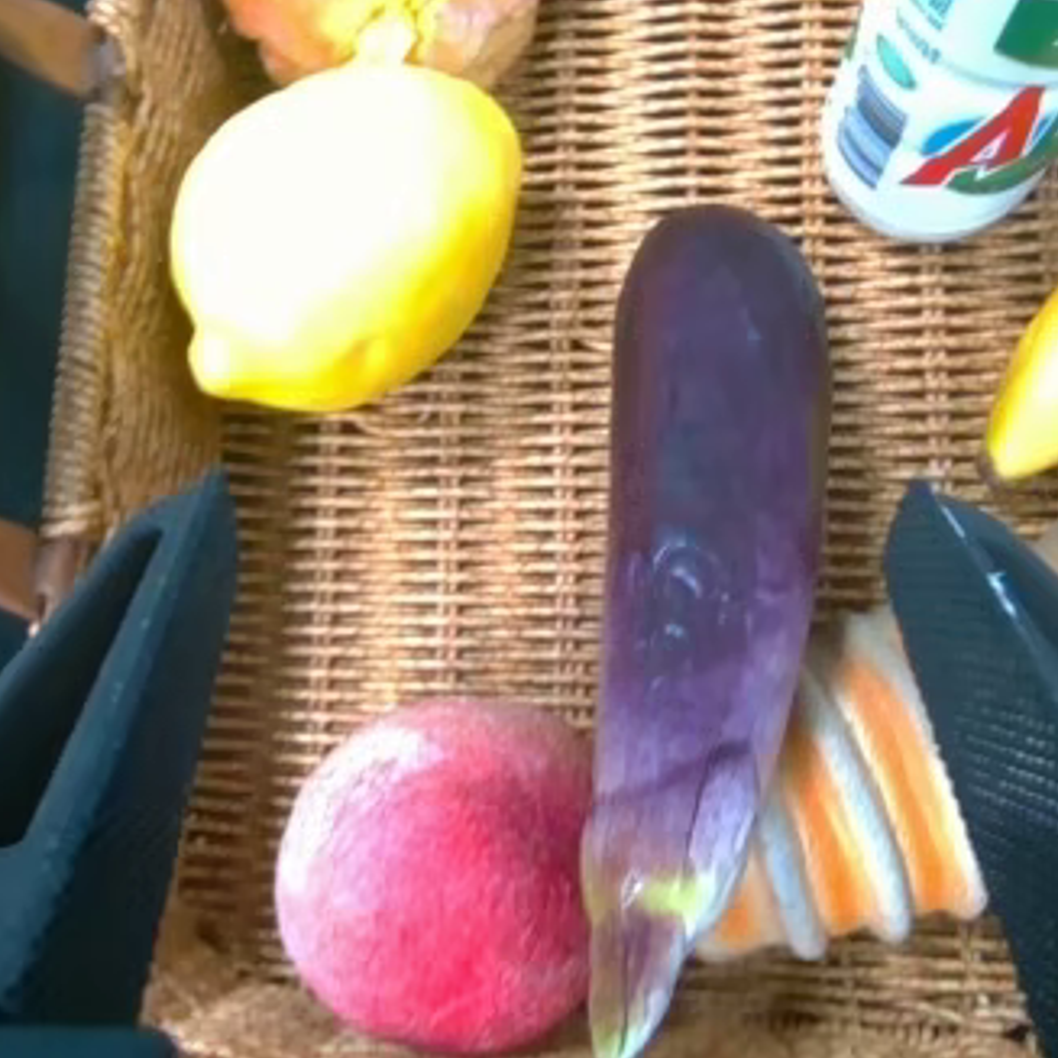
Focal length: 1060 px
Always grabbing the leftmost remaining item in view, which of the bumpy yellow lemon or the eggplant gets picked second?
the eggplant
Imagine arms parked at each side of the frame. Which arm, right or left, would need to stretch less to reach the bumpy yellow lemon?
left
Which side of the image centre has room free of the eggplant, left or right?
left
